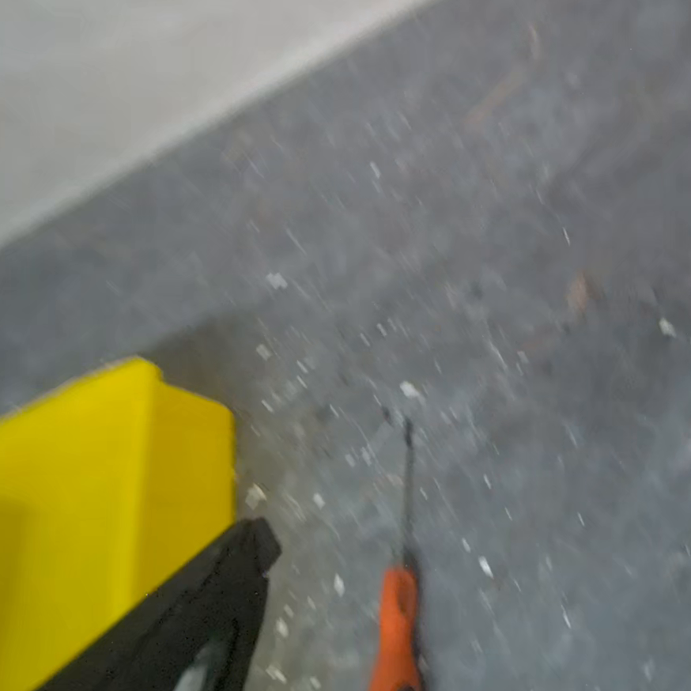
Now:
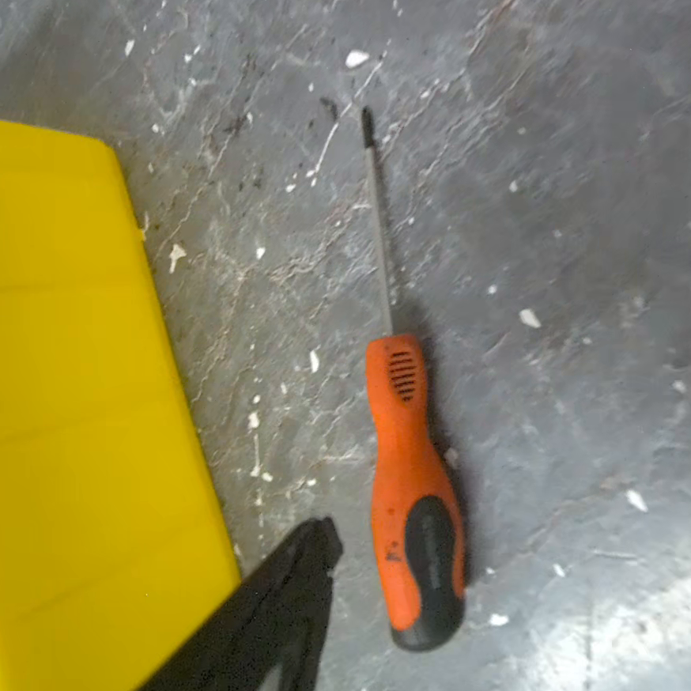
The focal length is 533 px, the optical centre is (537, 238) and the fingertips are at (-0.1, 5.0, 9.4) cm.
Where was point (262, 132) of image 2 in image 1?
[339, 421]
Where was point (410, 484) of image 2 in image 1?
[397, 673]
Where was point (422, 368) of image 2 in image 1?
[414, 593]
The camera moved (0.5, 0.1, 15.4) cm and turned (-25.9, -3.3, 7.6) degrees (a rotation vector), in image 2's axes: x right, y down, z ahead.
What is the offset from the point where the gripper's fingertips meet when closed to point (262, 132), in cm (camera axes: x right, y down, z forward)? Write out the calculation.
Match in image 1: (339, 421)
Lens distortion: small
Without the rotation = (339, 421) rotated by (25.9, 3.3, -7.6) degrees = (392, 193)
Parallax in x = 392 - 262 = 130 px
Pixels from centre = 392 - 537 = -145 px
Depth = (focal length * move right - pixels from centre * move ahead) / parallax = (533 * 0.5 - (-145) * 15.4) / 130 = (266.5 - (-2233)) / 130 = 2499.5 / 130 = 19.2 cm
Right of the camera: about -9.9 cm
Down from the camera: about -3.6 cm
Offset = (right, down, depth) - fingertips = (-9.9, -3.6, 19.2) - (-0.1, 5.0, 9.4) = (-9.8, -8.6, 9.8) cm
Is that point where the fingertips would close? no
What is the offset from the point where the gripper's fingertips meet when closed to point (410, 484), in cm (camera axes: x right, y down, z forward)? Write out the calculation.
Match in image 1: (397, 673)
Lens distortion: small, but non-square pixels can throw off triangulation
Estimated depth: about 15.3 cm
Right of the camera: about -3.6 cm
Down from the camera: about 6.6 cm
Offset = (right, down, depth) - fingertips = (-3.6, 6.6, 15.3) - (-0.1, 5.0, 9.4) = (-3.5, 1.6, 5.9) cm
Is that point where the fingertips would close? no
